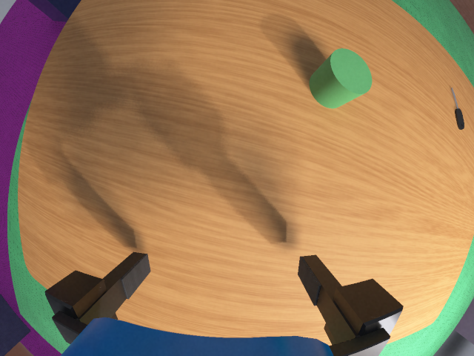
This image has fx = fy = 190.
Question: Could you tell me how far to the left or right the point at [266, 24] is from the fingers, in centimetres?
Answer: 3.0 centimetres right

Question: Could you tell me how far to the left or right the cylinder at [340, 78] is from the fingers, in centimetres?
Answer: 6.2 centimetres right

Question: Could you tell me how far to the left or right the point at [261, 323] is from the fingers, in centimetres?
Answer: 2.7 centimetres right

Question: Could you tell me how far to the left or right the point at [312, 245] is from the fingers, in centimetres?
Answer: 5.9 centimetres right

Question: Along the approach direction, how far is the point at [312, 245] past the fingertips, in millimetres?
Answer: 15 millimetres

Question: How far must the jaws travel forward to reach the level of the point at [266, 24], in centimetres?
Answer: 1.6 centimetres

